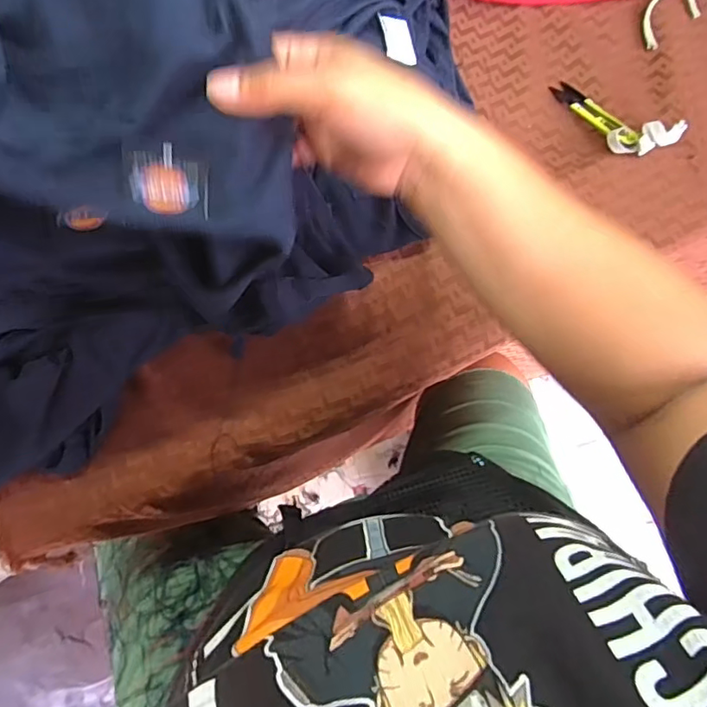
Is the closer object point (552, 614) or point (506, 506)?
point (552, 614)

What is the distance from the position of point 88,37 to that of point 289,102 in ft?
0.347

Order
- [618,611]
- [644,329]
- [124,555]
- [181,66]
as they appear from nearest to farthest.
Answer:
[618,611], [181,66], [644,329], [124,555]

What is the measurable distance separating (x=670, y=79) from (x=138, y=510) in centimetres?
60.8

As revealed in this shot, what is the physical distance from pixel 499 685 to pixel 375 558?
14.7cm

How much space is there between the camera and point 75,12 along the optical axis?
24.1cm

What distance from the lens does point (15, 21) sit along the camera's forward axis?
248 millimetres

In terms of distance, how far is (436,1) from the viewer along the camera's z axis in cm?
46.0

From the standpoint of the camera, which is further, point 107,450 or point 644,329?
point 107,450

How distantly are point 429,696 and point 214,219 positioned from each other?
8.87 inches

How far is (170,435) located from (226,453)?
0.044 m

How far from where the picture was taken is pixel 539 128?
492mm

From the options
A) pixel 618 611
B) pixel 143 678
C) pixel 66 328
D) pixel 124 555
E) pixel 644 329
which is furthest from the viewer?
pixel 124 555

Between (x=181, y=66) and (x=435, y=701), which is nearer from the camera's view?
(x=435, y=701)

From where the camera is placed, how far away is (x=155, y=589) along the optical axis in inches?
19.95

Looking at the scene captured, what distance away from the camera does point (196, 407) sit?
40.6cm

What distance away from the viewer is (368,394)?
416 mm

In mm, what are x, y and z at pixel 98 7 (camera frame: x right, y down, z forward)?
(-123, -167, 239)

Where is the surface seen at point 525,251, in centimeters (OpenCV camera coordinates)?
(8.8, -5.3, 27.3)

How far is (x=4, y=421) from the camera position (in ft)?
1.222

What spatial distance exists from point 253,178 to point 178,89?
0.054 m

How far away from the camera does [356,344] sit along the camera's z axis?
41.5 cm

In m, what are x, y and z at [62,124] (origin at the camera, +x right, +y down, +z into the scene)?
(-0.145, -0.114, 0.252)
